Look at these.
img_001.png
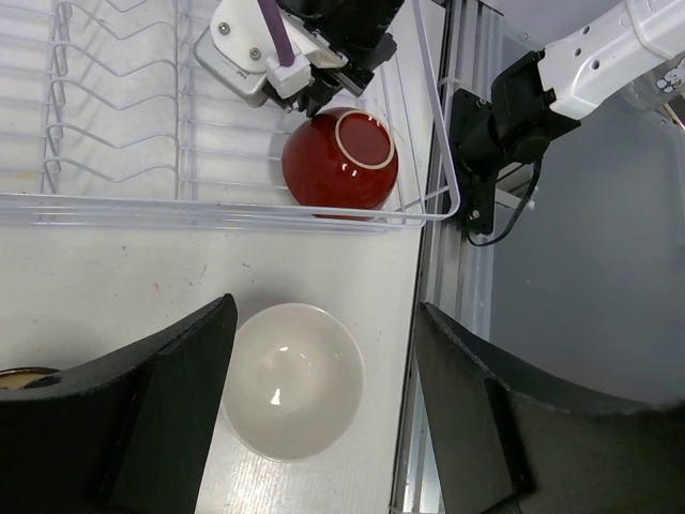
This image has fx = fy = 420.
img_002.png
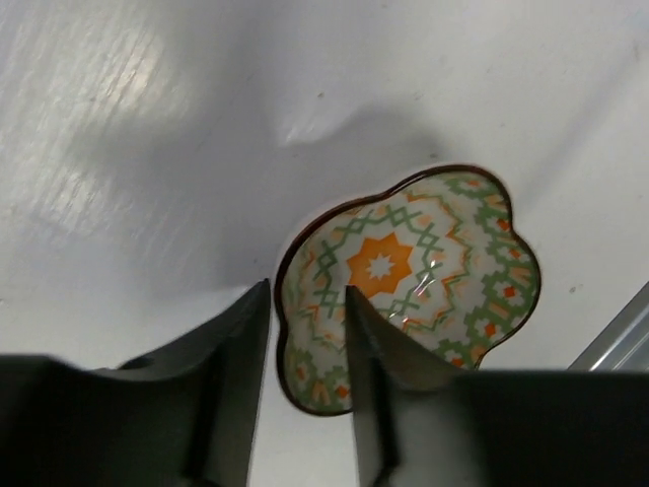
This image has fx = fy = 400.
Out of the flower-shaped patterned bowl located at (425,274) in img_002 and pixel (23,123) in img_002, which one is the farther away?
the flower-shaped patterned bowl located at (425,274) in img_002
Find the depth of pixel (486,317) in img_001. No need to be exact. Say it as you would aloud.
forty-eight centimetres
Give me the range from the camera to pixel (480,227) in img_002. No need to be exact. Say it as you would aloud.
fourteen centimetres
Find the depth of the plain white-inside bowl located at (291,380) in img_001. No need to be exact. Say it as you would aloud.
thirty-eight centimetres
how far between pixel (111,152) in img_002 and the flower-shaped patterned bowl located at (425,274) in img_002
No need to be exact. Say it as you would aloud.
thirteen centimetres
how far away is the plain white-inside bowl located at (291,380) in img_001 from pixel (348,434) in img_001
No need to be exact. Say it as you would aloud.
seven centimetres
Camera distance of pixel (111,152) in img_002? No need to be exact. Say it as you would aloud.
thirteen centimetres
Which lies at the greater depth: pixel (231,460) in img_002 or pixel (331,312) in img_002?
pixel (331,312) in img_002
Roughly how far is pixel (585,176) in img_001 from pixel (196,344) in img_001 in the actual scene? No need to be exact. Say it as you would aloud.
sixty-eight centimetres
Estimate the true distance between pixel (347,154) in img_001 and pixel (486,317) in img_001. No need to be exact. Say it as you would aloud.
twenty-six centimetres
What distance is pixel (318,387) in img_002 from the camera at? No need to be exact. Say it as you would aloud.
fifteen centimetres
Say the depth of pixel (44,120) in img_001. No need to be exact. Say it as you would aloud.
thirty-five centimetres
